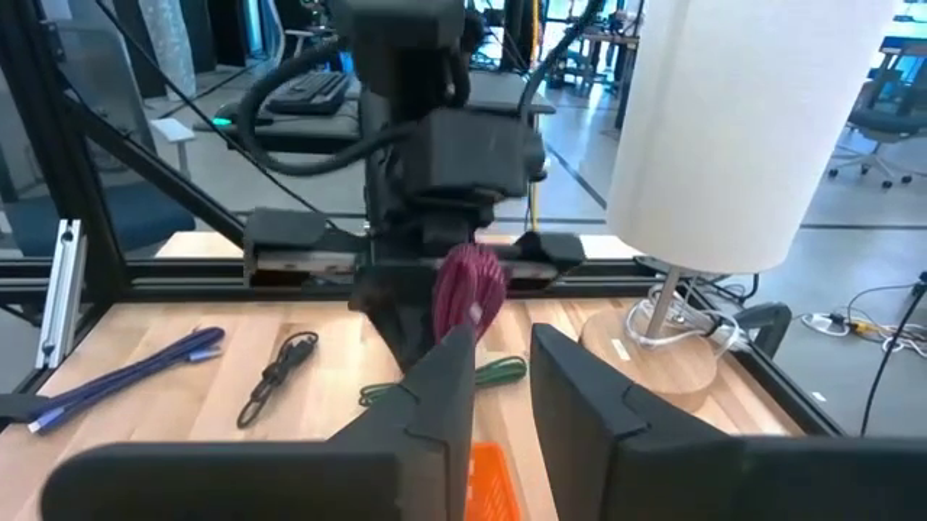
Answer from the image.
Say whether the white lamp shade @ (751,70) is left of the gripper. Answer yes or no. No.
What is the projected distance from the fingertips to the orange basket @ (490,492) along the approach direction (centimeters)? Approx. 16.3 cm.
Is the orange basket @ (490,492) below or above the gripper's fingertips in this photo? Below.
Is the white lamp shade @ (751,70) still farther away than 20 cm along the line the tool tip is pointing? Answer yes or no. Yes.
